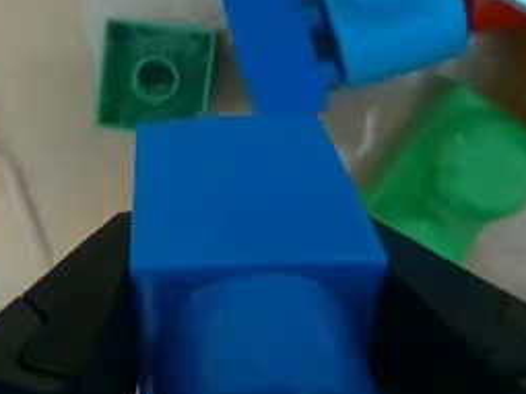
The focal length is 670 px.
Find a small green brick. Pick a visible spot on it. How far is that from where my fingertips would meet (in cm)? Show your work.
Where the fingertips would meet: pixel (237, 237), depth ≈ 10.9 cm
Small green brick: pixel (157, 64), depth ≈ 19.0 cm
Ahead = object depth − fingertip depth = 19.0 − 10.9 = 8.1 cm
Right of the fingertips ≈ -1.5 cm
Down from the fingertips ≈ -3.5 cm
Straight-line distance = √(ahead² + right² + down²) = √(8.1² + (-1.5)² + (-3.5)²) = 9.0 cm
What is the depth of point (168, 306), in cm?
8.4
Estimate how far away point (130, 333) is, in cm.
8.2
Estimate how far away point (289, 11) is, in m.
0.172
